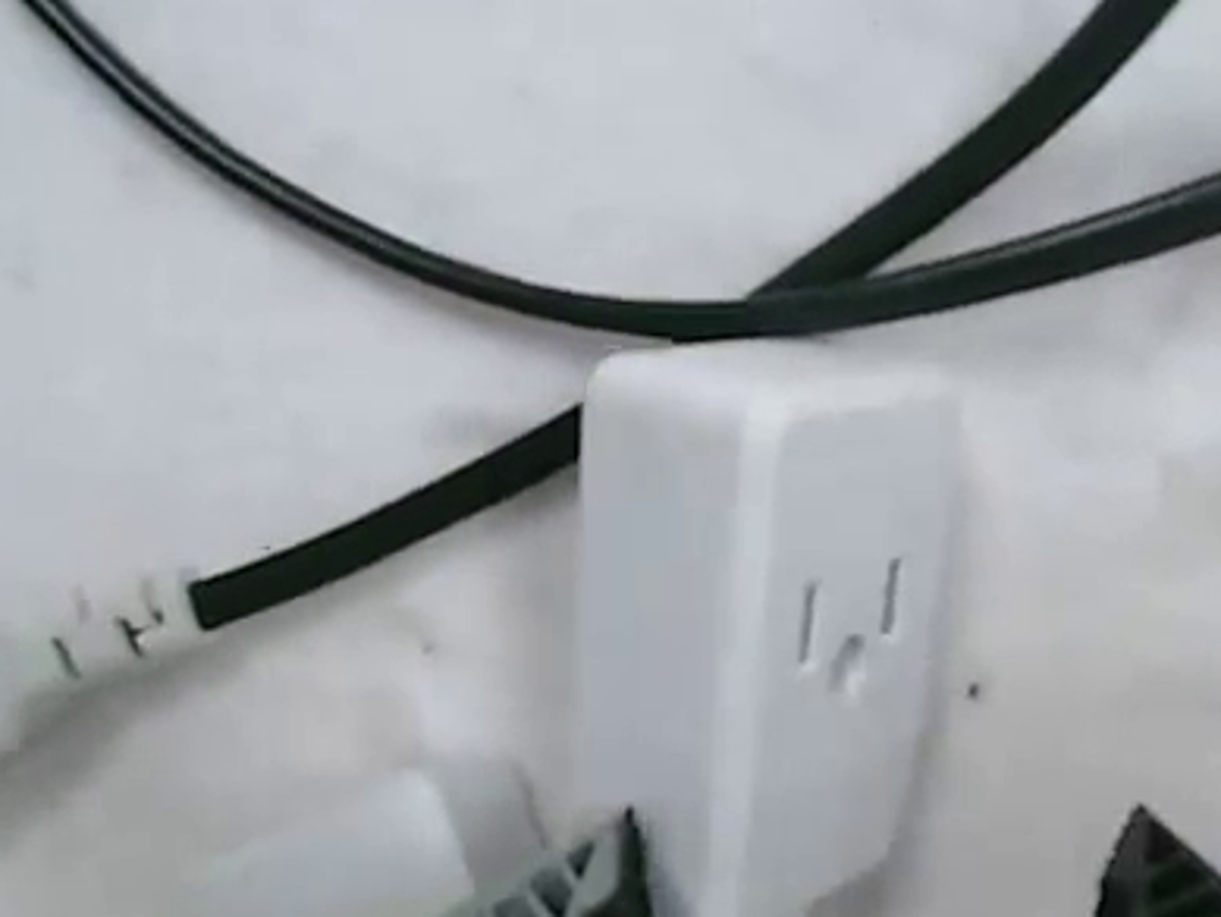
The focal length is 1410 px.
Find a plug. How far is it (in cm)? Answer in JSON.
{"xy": [767, 482], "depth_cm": 10.5}
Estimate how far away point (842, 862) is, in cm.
12.4
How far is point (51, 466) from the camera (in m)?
0.149
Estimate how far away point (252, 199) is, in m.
0.140
